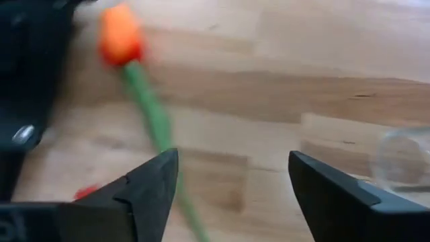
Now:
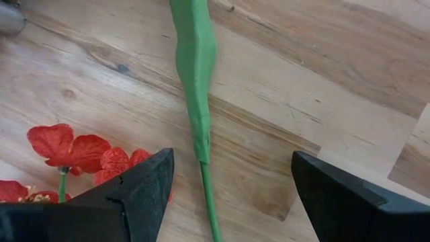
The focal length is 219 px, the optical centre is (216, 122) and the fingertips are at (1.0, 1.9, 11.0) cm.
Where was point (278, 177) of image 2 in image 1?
[228, 185]
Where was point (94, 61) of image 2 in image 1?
[100, 146]
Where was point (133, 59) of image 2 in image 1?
[122, 138]
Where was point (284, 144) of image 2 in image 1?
[225, 163]
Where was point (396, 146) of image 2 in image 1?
[295, 142]
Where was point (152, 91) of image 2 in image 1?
[136, 154]
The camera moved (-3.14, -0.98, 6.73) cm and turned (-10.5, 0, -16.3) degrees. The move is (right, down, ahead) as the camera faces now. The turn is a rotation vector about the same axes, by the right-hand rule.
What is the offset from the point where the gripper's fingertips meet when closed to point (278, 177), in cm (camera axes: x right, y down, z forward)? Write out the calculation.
Match in image 1: (228, 185)
Lens distortion: small
Corrected for the turn = (228, 185) rotated by (10.5, 0, 16.3) degrees = (216, 145)
Disparity in x = 216 − 278 = -62 px
Pixels from centre = 216 − 216 = 0 px
Depth = (focal length × move right − pixels from centre × move ahead) / disparity = (219 × (-3.14) − 0 × 6.73) / (-62) = (-687.66 − 0) / (-62) = -687.66 / (-62) = 11.1 cm
Right of the camera = (x − centre x) × depth / focal length = (278 − 216) × 11.1 / 219 = 3.1 cm
Down from the camera = (y − centre y) × depth / focal length = (177 − 122) × 11.1 / 219 = 2.8 cm
From the fingertips = (right, down, depth) − fingertips = (3.1, 2.8, 11.1) − (1.0, 1.9, 11.0) = (2.1, 0.9, 0.1) cm
Between the fingers? maybe
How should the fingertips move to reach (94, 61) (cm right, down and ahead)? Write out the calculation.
Match in image 1: (100, 146)
Lens distortion: small, but the shift is too small to rely on once the turn is undone
Depth by eye ≈ 10.0 cm
Right of the camera = (x − centre x) × depth / focal length = (94 − 216) × 10.0 / 219 = -5.6 cm
Down from the camera = (y − centre y) × depth / focal length = (61 − 122) × 10.0 / 219 = -2.8 cm
From the fingertips = (right, down, depth) − fingertips = (-5.6, -2.8, 10.0) − (1.0, 1.9, 11.0) = (-6.6, -4.7, -1.0) cm
Between the fingers? no
